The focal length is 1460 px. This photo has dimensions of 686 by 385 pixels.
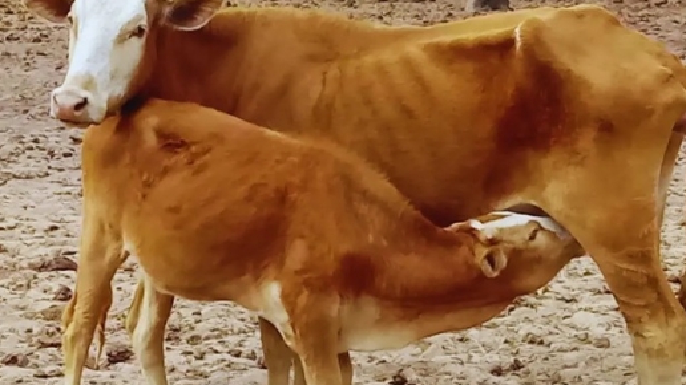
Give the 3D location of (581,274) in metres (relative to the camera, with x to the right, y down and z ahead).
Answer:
(1.24, 0.43, 7.55)

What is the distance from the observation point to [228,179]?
4.55 meters

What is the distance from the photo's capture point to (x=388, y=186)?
455 centimetres

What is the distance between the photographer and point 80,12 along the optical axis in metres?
4.64

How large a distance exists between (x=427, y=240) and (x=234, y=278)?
61 centimetres

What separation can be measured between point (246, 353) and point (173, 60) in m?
1.88

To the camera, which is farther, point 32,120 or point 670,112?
point 32,120

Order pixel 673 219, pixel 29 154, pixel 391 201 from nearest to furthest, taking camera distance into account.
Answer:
pixel 391 201 → pixel 673 219 → pixel 29 154

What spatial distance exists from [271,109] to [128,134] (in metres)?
0.48

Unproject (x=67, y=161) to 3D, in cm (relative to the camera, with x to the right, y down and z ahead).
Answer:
(-193, -22, 1027)

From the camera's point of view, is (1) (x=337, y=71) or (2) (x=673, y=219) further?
(2) (x=673, y=219)

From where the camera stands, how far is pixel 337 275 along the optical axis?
14.3 feet

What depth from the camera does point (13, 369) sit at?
19.9ft

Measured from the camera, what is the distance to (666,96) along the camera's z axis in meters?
4.53

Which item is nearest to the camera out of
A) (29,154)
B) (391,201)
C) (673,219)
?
(391,201)

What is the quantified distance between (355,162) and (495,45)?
0.58 m

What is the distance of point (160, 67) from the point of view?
15.9 feet

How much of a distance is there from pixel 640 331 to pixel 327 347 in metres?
1.02

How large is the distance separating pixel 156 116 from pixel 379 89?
28.5 inches

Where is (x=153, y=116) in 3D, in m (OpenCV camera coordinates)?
(-0.61, -0.25, 4.70)

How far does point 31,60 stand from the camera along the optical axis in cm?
1526

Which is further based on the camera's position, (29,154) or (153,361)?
(29,154)

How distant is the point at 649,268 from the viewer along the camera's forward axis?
455cm
